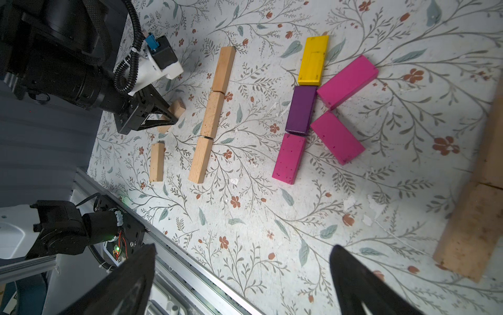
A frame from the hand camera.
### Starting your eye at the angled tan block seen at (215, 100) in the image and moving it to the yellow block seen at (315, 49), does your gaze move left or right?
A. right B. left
A. right

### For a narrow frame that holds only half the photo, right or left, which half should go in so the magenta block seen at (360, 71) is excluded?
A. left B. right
A. left

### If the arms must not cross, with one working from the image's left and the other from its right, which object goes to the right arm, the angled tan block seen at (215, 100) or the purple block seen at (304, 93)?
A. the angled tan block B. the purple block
B. the purple block

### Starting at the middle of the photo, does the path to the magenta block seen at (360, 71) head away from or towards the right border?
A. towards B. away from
A. towards

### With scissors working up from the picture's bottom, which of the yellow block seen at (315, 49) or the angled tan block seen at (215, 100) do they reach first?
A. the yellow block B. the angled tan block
B. the angled tan block

